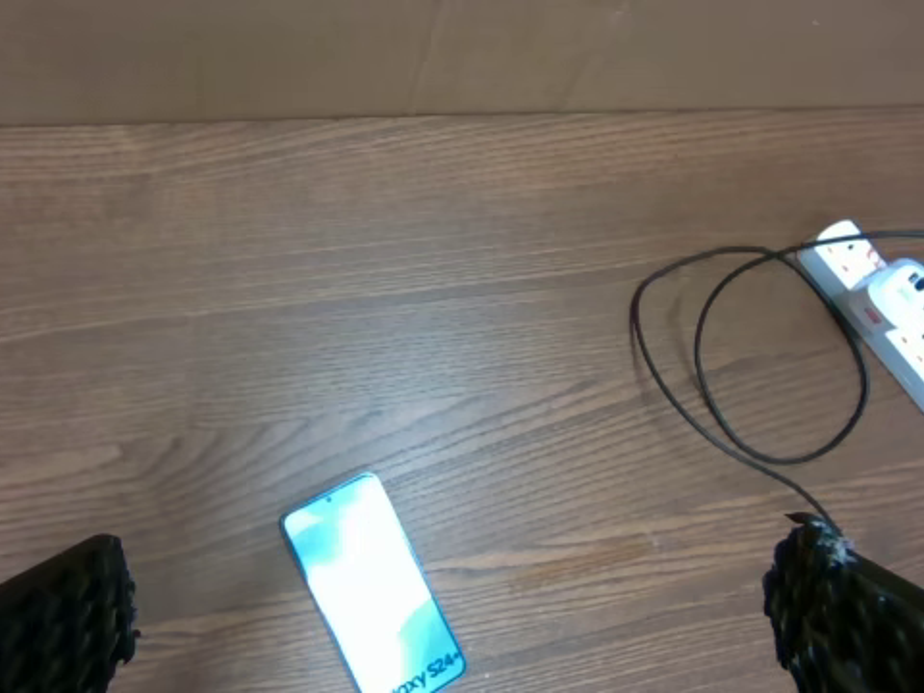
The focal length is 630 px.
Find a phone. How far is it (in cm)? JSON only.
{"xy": [351, 549], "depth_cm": 44.7}
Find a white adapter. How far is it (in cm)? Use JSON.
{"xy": [865, 285], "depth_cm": 56.6}
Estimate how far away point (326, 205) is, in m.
0.518
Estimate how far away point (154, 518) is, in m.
0.432
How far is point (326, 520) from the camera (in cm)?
44.8
